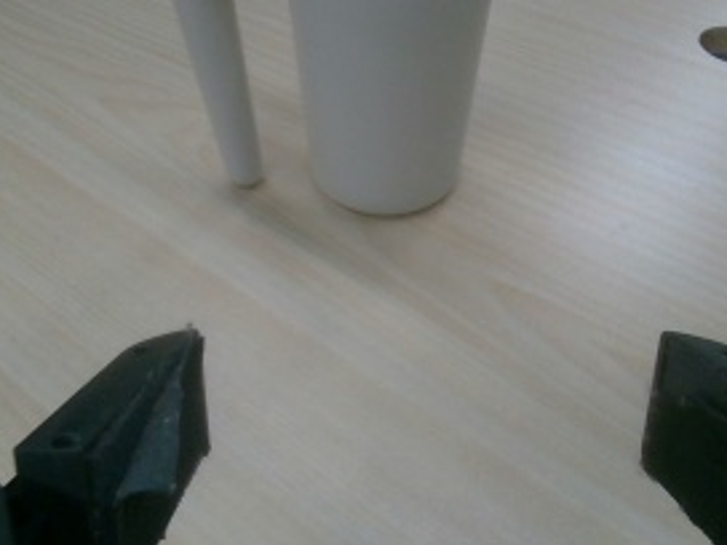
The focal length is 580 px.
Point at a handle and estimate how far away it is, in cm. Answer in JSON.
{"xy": [239, 129], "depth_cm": 24.8}
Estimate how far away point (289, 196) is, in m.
0.271
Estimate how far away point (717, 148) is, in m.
0.294
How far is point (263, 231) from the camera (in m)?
0.258
